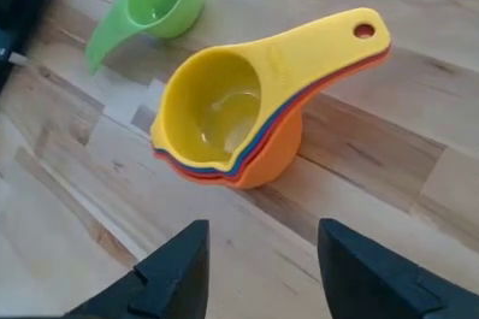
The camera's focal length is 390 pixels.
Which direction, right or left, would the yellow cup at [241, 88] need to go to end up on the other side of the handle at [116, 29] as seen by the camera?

left

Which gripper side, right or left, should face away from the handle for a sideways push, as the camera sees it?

right

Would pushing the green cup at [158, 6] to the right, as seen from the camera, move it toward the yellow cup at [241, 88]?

yes

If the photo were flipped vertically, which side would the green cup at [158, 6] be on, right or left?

left

